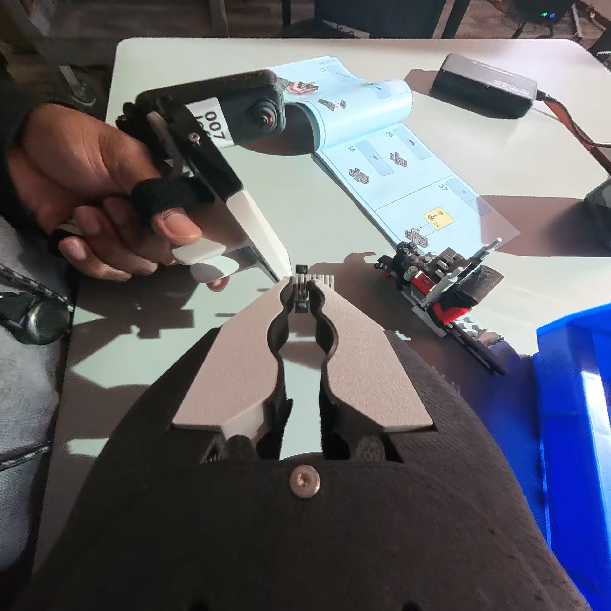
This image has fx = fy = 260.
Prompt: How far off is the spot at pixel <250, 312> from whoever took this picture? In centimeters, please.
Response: about 10 centimetres

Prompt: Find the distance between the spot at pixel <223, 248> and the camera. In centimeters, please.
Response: about 16 centimetres

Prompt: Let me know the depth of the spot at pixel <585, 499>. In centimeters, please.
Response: about 13 centimetres

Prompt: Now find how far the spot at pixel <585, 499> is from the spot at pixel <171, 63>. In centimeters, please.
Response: about 57 centimetres

